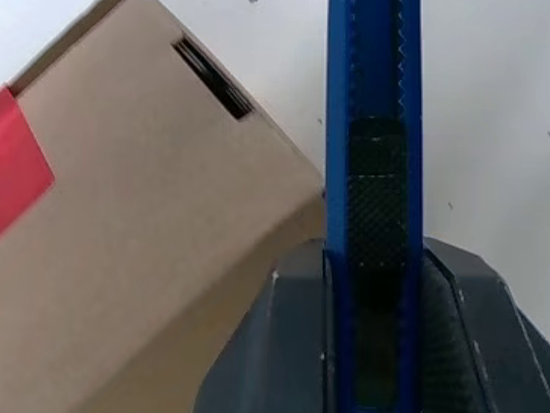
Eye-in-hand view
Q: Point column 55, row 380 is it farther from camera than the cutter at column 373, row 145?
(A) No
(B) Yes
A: B
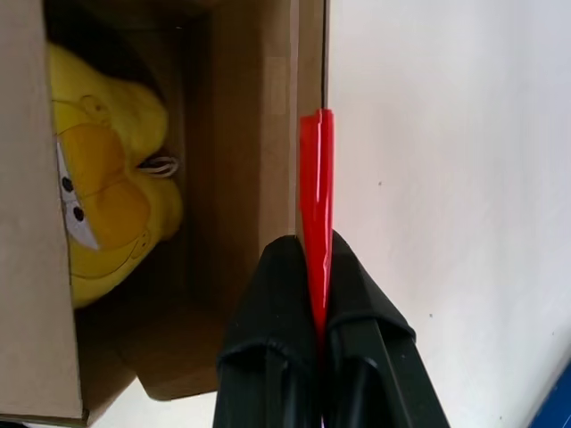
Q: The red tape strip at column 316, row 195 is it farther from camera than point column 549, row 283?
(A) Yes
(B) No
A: B
